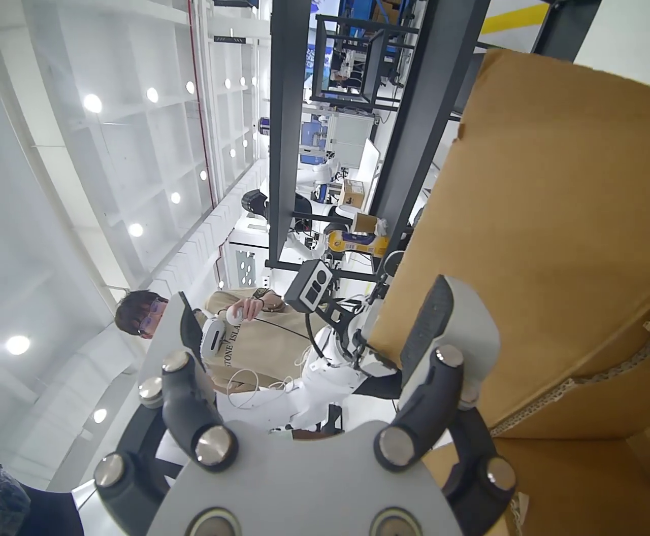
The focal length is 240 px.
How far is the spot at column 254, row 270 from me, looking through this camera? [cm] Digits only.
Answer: 521.0
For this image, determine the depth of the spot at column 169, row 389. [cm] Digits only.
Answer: 7.3
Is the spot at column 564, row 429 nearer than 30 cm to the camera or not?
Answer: Yes.
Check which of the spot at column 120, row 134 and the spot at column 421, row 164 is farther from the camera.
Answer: spot at column 120, row 134
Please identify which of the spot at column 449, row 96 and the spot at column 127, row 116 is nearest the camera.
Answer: spot at column 449, row 96
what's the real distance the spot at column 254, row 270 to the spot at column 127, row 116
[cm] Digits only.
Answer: 325.2
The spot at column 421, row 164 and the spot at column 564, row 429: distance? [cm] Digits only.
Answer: 50.6
